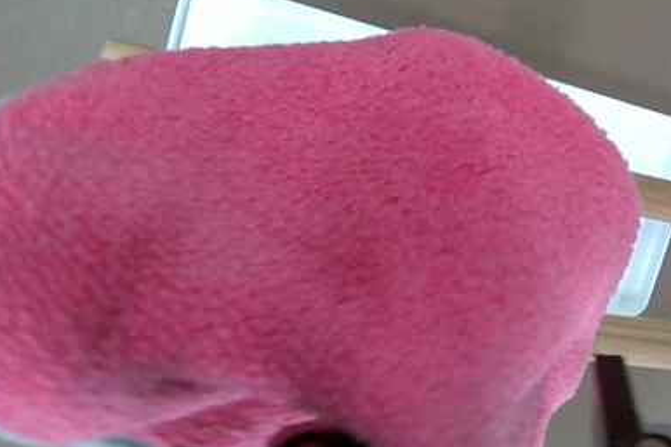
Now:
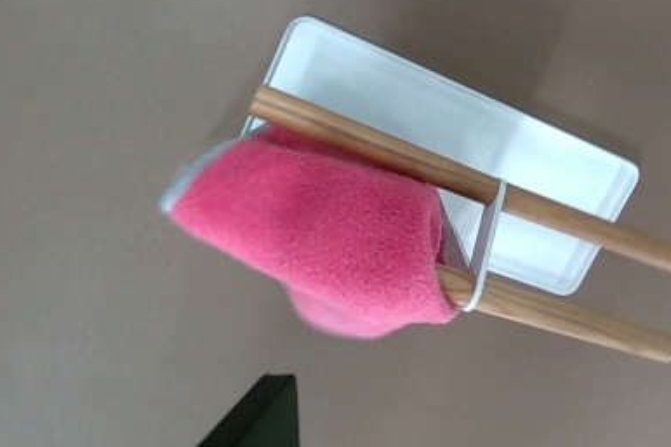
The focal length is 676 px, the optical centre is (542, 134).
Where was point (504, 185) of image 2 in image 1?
hidden
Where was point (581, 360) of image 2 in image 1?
[664, 402]
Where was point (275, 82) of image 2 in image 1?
hidden
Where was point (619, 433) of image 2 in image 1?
out of view
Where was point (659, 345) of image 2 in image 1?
out of view
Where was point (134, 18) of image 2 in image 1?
out of view
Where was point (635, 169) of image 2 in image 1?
out of view
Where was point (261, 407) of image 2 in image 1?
on the gripper
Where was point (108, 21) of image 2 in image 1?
out of view
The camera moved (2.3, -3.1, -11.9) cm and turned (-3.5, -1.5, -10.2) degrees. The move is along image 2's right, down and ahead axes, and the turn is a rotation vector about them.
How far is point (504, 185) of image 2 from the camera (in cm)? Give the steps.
Match in image 1: hidden, so can't triangulate
Depth by eye ≈ 32.6 cm
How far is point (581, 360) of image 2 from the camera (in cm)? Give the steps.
Match in image 1: (664, 402)
Lens distortion: small
With the camera's turn undone = (664, 402) rotated by (3.5, 1.5, 10.2) degrees = (634, 375)
Shift in x = 634 - 581 = 53 px
Pixels from centre = 634 - 542 = 92 px
Depth = (focal length × move right - pixels from centre × move ahead) / shift = (676 × 2.3 - 92 × (-11.9)) / 53 = (1554.8 - (-1094.8)) / 53 = 2649.6 / 53 = 50.0 cm
